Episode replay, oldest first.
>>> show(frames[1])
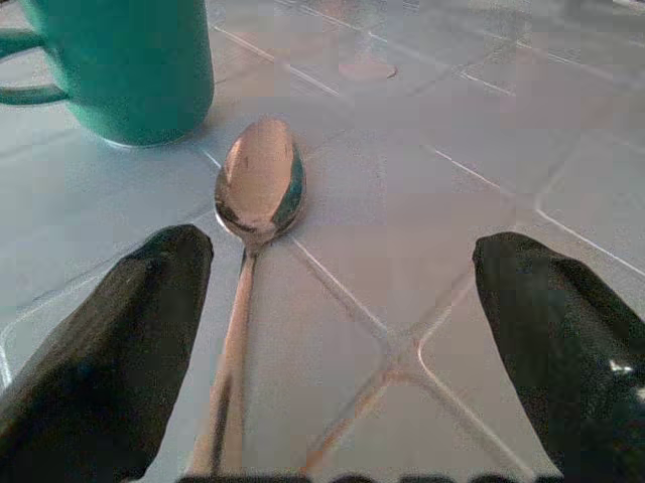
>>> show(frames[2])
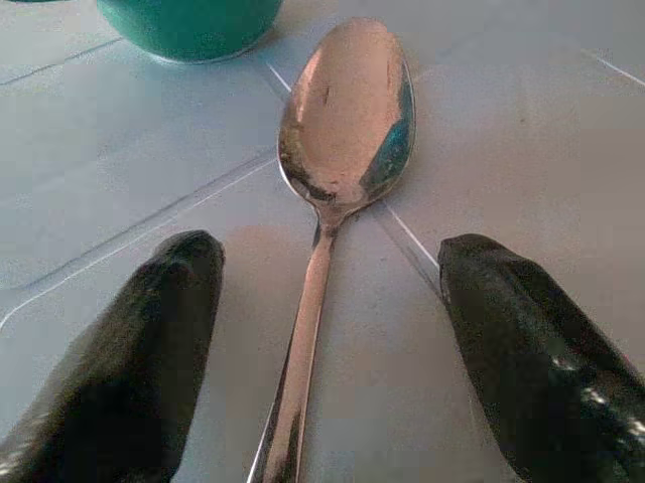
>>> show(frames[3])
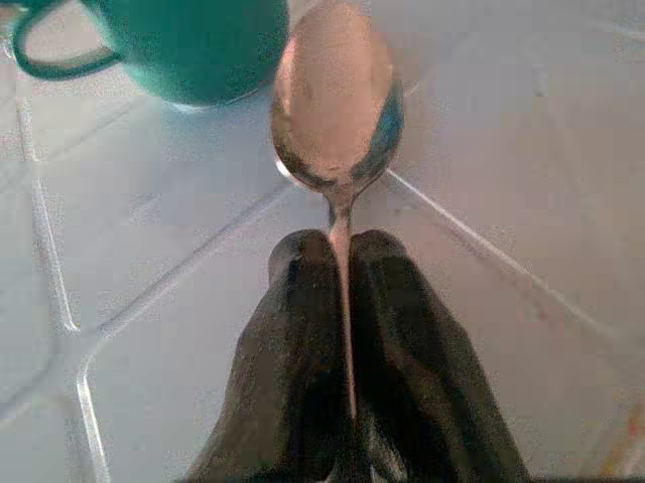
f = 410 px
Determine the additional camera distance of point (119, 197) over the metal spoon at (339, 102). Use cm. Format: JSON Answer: {"result_cm": 3.9}
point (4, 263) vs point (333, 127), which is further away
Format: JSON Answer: {"result": "point (4, 263)"}
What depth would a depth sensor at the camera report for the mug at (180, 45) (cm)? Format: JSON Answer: {"result_cm": 13.8}
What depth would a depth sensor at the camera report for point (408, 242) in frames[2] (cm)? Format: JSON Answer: {"result_cm": 11.2}
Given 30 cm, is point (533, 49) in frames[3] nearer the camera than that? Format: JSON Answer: {"result": true}
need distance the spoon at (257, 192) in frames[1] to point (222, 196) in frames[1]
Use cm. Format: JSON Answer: {"result_cm": 1.6}
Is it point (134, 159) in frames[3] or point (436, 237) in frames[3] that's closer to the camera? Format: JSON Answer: {"result": "point (436, 237) in frames[3]"}
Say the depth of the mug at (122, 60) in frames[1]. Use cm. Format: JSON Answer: {"result_cm": 17.0}
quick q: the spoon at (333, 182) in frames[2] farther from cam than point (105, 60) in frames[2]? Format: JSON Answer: {"result": false}
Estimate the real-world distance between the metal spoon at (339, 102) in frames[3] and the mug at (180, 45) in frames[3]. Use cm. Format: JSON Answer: {"result_cm": 6.2}
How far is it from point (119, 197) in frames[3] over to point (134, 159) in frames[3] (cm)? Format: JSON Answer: {"result_cm": 2.3}
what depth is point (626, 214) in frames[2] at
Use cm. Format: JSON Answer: {"result_cm": 11.2}
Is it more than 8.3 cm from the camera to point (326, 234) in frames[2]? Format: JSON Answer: {"result": true}
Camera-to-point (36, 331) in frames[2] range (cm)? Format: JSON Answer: {"result_cm": 10.3}
